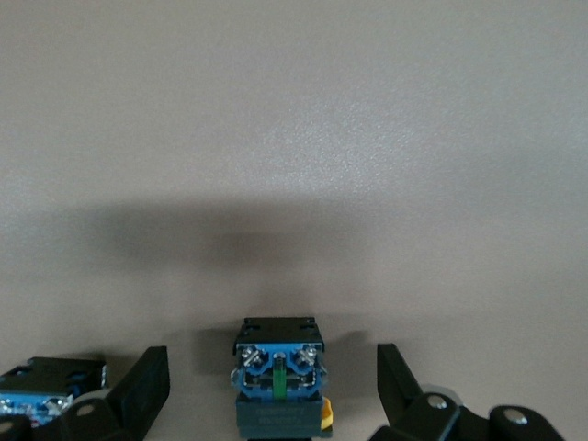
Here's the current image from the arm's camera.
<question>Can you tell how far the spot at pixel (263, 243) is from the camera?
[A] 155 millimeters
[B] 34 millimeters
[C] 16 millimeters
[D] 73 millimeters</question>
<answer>A</answer>
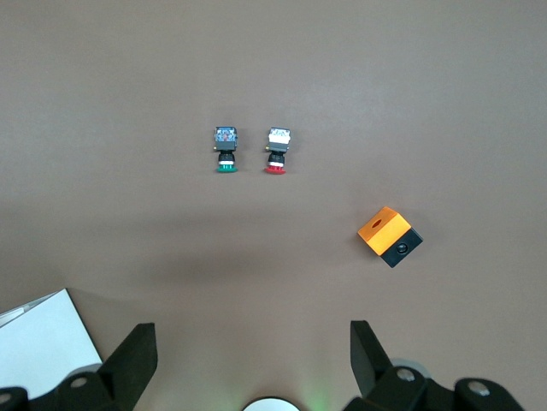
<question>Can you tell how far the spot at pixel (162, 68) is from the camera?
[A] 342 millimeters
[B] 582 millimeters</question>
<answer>B</answer>
